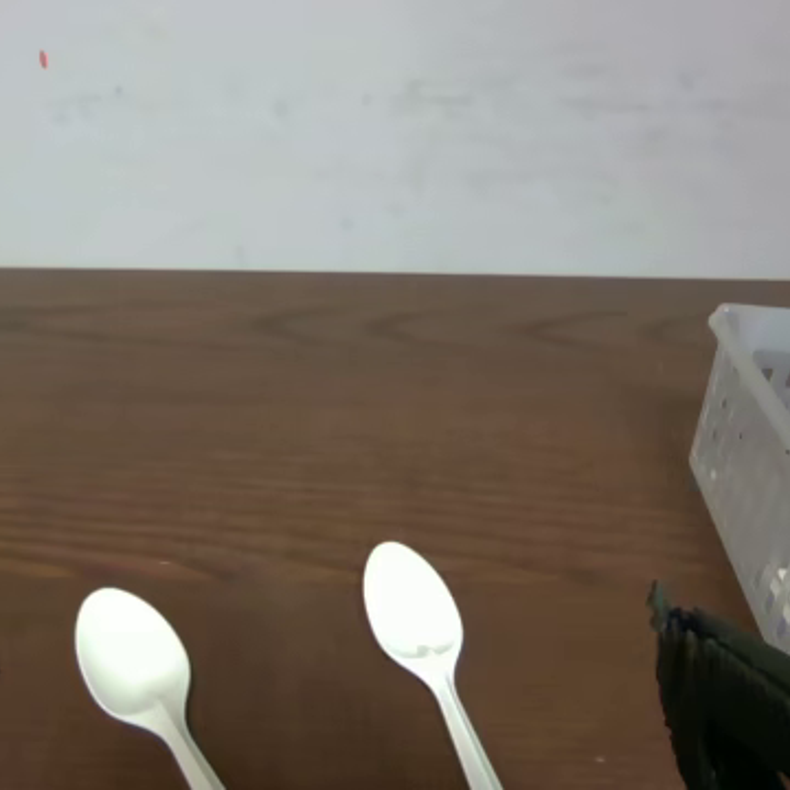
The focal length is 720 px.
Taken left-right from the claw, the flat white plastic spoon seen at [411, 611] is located 3.9cm to the right.
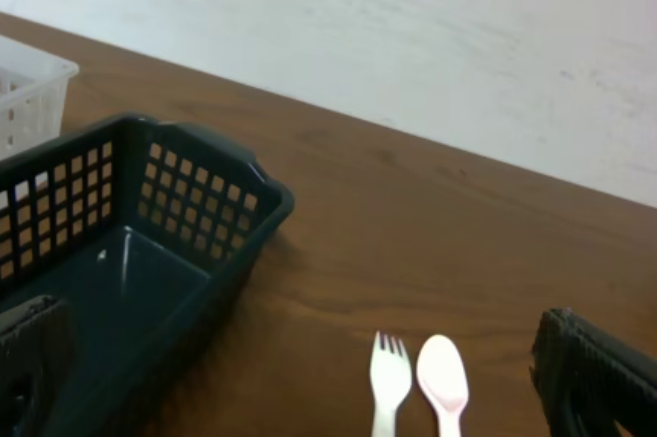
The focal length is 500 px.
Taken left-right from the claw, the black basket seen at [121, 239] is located 12.3cm to the left.
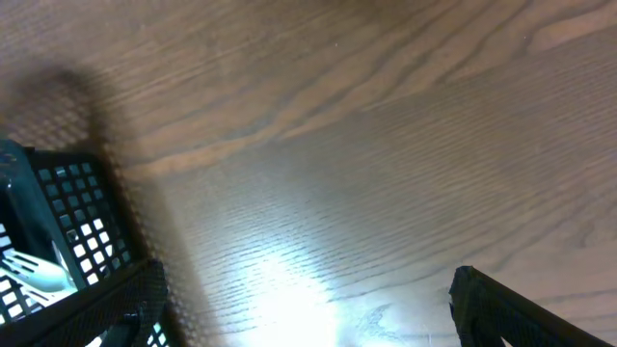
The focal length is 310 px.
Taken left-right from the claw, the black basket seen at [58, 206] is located 18.1cm to the left.
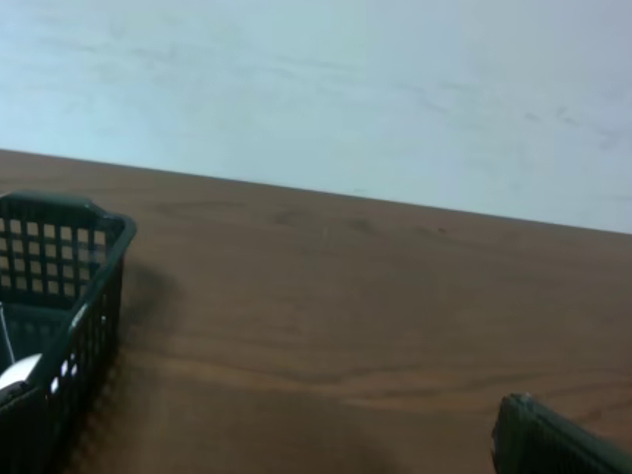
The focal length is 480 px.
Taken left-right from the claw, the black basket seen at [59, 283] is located 15.4cm to the left.
